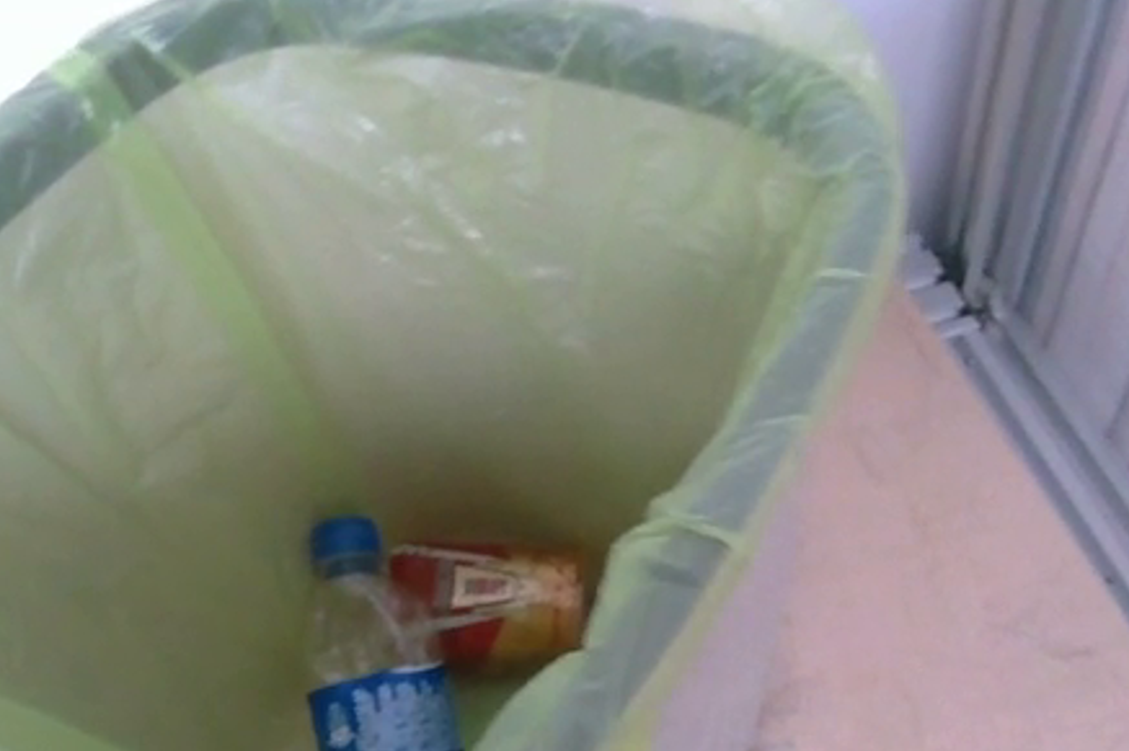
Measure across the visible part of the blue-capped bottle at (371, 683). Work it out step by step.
Physical span ≈ 5.6 cm
Endpoints: (312, 692), (445, 672)
Apparent span = √((445 - 312)² + (692 - 672)²) = 134 px
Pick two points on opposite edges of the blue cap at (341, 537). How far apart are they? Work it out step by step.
Physical span ≈ 3.1 cm
Endpoints: (310, 541), (379, 534)
Apparent span = √((379 - 310)² + (541 - 534)²) = 69 px
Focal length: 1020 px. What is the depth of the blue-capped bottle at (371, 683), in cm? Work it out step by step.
Depth = focal length · physical span / apparent span = 1020 · 5.6 / 134 = 42.6 cm
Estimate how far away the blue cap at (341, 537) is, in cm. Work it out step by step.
Depth = focal length · physical span / apparent span = 1020 · 3.1 / 69 = 45.8 cm
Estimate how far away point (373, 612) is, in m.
0.440
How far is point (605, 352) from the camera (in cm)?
35.5
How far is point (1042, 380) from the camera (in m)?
0.585
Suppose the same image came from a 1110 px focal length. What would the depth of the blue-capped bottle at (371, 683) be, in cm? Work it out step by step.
Depth = focal length · physical span / apparent span = 1110 · 5.6 / 134 = 46.4 cm
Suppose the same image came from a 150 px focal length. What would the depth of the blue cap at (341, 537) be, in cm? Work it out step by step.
Depth = focal length · physical span / apparent span = 150 · 3.1 / 69 = 6.7 cm
